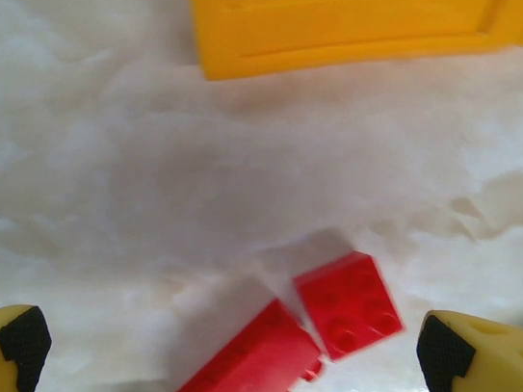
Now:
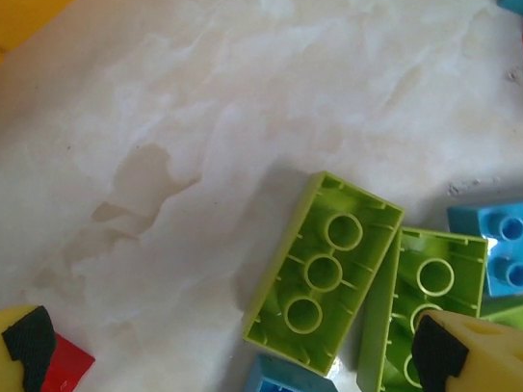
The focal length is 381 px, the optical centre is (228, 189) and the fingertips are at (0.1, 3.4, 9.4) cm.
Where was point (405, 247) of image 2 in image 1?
out of view
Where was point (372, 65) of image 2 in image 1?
out of view
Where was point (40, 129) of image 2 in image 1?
[448, 110]
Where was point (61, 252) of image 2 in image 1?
[410, 214]
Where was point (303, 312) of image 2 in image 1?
out of view
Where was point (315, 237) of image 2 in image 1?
out of view
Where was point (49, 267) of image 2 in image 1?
[393, 220]
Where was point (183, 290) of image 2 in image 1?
[489, 305]
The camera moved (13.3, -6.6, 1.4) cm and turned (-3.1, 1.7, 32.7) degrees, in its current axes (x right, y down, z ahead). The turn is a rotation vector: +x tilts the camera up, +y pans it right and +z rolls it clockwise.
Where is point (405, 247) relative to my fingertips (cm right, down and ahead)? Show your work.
Match in image 1: out of view, so can't triangulate
Depth by eye ≈ 14.2 cm
Right of the camera = (x − centre x) × depth / focal length = (405 − 228) × 14.2 / 381 = 6.6 cm
Down from the camera = (y − centre y) × depth / focal length = (247 − 189) × 14.2 / 381 = 2.2 cm
From the fingertips = (right, down, depth) − fingertips = (6.6, 2.2, 14.2) − (0.1, 3.4, 9.4) = (6.5, -1.2, 4.8) cm
Between the fingers? no
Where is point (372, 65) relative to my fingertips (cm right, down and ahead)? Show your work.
Match in image 1: out of view, so can't triangulate
Depth by eye ≈ 15.3 cm
Right of the camera = (x − centre x) × depth / focal length = (372 − 228) × 15.3 / 381 = 5.8 cm
Down from the camera = (y − centre y) × depth / focal length = (65 − 189) × 15.3 / 381 = -5.0 cm
From the fingertips = (right, down, depth) − fingertips = (5.8, -5.0, 15.3) − (0.1, 3.4, 9.4) = (5.7, -8.4, 5.9) cm
Between the fingers? no
